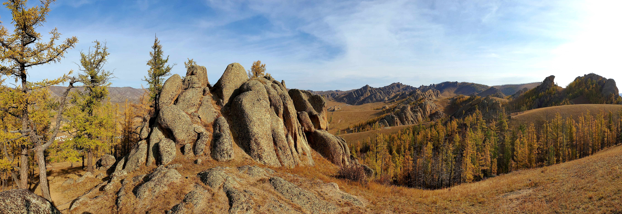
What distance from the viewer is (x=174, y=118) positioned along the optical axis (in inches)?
918

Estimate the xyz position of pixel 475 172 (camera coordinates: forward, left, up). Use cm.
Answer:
(7740, -4845, -1939)

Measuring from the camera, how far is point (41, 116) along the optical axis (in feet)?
61.6

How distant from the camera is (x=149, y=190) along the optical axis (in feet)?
49.0

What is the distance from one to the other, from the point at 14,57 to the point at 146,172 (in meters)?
11.0

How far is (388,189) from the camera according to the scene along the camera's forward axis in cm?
2272

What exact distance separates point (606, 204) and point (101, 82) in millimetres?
38592

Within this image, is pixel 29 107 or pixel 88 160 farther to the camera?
pixel 88 160

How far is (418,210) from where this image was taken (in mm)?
18102

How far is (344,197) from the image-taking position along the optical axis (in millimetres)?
18450

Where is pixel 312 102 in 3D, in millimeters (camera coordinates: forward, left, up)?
(41901, -97, 746)

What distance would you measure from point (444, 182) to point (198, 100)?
248ft

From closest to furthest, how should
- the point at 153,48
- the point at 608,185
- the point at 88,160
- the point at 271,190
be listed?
the point at 271,190
the point at 608,185
the point at 88,160
the point at 153,48

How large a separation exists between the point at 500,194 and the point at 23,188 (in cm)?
3257

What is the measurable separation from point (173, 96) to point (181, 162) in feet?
32.3

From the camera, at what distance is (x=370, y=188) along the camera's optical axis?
22.5 m

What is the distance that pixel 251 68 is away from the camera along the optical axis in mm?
62236

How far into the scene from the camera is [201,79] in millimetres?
31530

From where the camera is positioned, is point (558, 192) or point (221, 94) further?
point (221, 94)

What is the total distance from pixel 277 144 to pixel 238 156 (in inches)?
169

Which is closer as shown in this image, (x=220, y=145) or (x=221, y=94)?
(x=220, y=145)

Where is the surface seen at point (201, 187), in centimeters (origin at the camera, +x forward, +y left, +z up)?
(1577, 688, -503)

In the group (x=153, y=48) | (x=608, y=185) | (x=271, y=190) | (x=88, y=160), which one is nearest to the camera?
(x=271, y=190)
